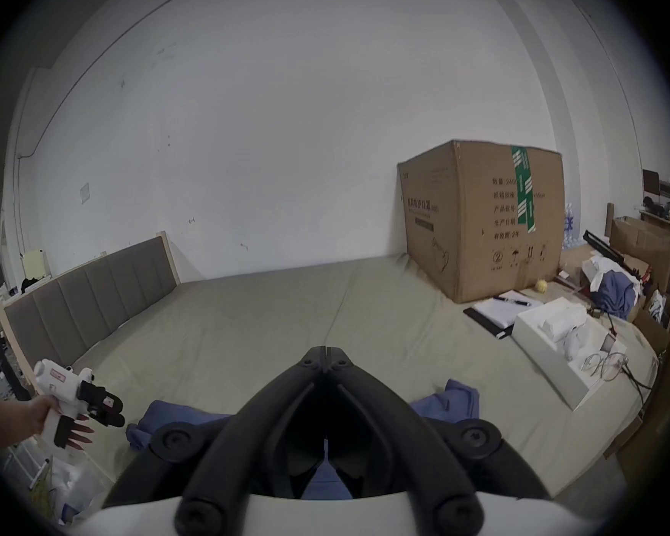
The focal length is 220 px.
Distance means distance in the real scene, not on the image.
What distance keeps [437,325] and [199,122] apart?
5.085ft

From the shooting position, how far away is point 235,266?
4.050ft

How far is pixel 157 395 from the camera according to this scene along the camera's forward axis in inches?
14.14

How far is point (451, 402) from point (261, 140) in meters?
1.310

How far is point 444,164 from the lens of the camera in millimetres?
552

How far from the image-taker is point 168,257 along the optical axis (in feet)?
3.856

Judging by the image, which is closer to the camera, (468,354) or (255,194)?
(468,354)

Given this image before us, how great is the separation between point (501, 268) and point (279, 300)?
813 mm

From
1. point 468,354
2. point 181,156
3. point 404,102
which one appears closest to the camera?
point 468,354

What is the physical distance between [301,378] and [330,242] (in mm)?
1117

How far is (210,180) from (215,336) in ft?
3.044

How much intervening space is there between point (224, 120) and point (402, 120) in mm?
999

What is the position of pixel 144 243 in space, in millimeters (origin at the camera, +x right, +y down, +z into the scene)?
(-1141, -137, 960)

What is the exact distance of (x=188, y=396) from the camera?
0.372 m

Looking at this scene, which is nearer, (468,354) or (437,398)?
(437,398)

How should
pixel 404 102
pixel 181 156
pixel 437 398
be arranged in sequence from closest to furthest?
1. pixel 437 398
2. pixel 404 102
3. pixel 181 156

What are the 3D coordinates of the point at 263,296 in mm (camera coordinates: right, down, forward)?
(-305, 122, 885)

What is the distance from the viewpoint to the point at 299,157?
3.389ft

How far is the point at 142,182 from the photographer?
1.036m

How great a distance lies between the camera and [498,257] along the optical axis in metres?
0.565

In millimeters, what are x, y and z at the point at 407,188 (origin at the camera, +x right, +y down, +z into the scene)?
(359, -384, 981)

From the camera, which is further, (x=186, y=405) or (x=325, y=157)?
(x=325, y=157)

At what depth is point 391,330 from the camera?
22.19 inches
